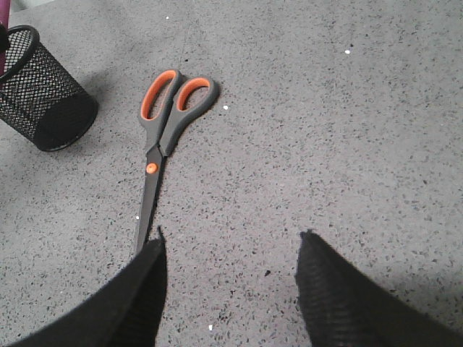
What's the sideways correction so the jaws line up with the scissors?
Estimate: 2.5in to the left.
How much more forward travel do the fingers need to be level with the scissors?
Around 9.1in to go.
